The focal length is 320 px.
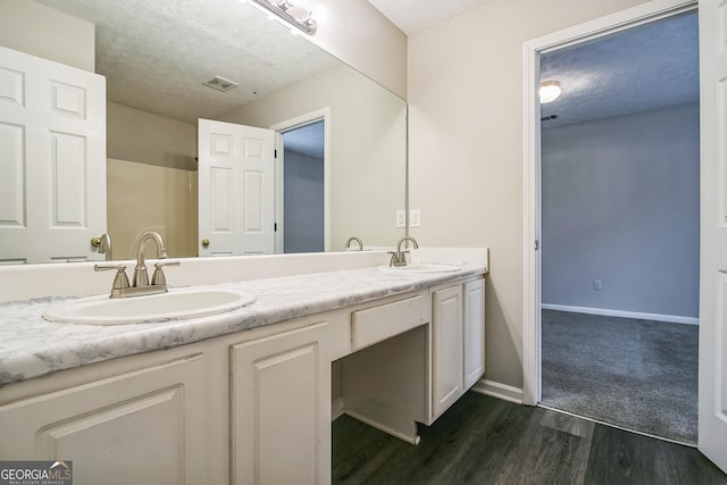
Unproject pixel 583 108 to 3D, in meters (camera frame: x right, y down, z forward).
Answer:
(2.47, -1.50, 3.63)

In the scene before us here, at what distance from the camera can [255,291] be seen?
3.57 feet

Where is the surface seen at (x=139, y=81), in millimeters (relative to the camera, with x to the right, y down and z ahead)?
(-759, -546, 1096)

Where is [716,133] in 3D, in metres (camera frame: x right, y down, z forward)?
(1.44, -0.45, 1.32)

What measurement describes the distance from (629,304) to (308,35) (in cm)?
441

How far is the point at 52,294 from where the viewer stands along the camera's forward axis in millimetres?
921

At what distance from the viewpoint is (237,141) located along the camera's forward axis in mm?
1389

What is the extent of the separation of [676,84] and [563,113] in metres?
0.95

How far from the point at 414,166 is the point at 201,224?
1.51m

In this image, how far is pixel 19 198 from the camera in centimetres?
89

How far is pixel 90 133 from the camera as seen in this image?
992 millimetres

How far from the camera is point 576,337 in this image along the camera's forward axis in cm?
306

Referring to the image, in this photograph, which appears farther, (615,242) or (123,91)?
(615,242)

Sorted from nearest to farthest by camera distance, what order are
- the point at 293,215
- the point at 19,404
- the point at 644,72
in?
the point at 19,404
the point at 293,215
the point at 644,72

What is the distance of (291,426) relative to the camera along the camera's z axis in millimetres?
834

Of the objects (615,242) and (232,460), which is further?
(615,242)

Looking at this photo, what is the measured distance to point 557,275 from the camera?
4.29 m

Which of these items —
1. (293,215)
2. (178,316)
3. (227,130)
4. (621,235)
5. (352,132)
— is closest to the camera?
(178,316)

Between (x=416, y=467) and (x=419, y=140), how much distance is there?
1.90 m

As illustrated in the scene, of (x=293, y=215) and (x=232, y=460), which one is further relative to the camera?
(x=293, y=215)

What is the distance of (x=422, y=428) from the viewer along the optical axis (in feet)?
5.27

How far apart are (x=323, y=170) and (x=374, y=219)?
0.51 metres

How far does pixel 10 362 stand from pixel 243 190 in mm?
1022
